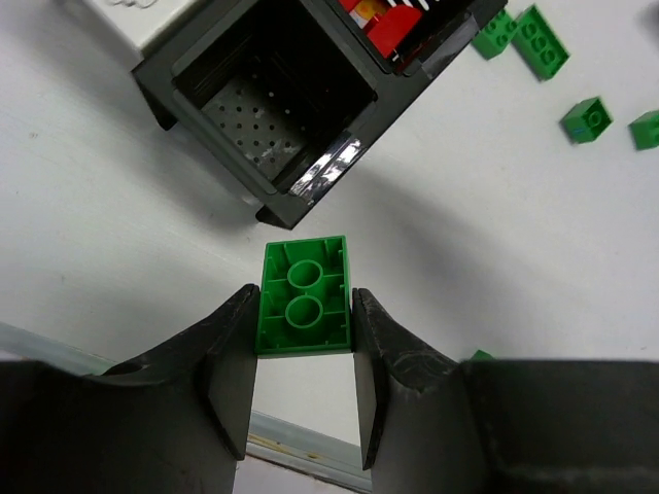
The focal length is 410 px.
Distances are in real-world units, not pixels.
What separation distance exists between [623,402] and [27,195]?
1.166 feet

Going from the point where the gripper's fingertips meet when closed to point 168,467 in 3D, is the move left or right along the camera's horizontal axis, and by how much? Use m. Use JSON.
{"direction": "left", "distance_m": 0.019}

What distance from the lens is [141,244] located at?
315 mm

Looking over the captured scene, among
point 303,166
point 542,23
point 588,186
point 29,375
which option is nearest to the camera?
point 29,375

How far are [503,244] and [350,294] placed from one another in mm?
317

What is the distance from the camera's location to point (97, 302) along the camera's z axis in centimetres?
31.0

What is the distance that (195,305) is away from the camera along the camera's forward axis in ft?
1.084

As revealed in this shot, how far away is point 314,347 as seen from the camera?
13.0cm

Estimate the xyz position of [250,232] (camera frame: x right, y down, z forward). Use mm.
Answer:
(-59, -16, 337)

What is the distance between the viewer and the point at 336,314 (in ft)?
0.442

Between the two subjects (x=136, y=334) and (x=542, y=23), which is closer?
(x=136, y=334)

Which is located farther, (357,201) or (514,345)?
(514,345)

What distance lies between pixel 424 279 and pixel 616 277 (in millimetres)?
245

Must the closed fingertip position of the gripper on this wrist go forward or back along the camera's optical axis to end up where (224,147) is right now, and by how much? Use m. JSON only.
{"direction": "forward", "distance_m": 0.050}

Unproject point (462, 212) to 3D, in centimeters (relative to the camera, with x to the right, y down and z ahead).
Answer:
(13.6, -3.7, 39.0)

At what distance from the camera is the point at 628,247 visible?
1.490ft

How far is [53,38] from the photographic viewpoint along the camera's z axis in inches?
11.21

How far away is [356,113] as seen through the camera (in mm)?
226

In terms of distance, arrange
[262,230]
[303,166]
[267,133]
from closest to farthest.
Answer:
[303,166] < [267,133] < [262,230]

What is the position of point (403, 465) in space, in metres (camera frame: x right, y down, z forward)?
(0.013, 0.035, 0.065)

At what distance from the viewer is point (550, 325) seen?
43.4cm

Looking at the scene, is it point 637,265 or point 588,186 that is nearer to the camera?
point 588,186

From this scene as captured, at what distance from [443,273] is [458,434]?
1.192ft

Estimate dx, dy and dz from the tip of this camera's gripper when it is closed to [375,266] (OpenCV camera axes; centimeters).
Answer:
(5.4, -0.3, 22.1)

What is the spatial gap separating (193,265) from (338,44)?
0.202 m

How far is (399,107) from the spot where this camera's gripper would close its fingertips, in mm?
130

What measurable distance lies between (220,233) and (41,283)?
13.6 centimetres
